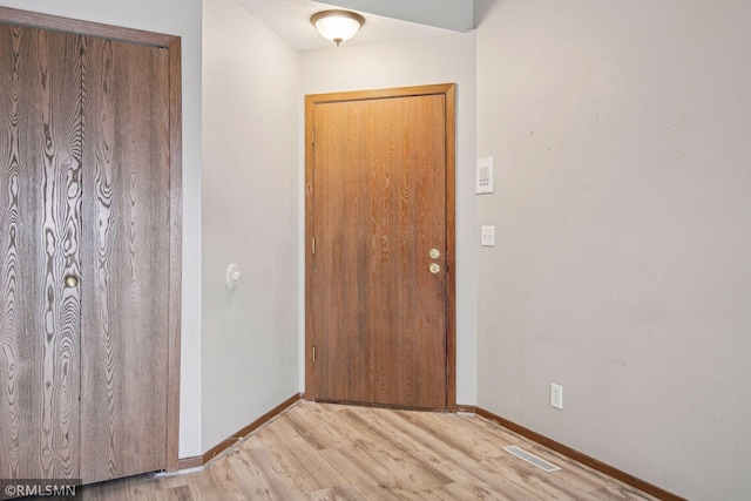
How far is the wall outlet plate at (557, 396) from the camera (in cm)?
269.3
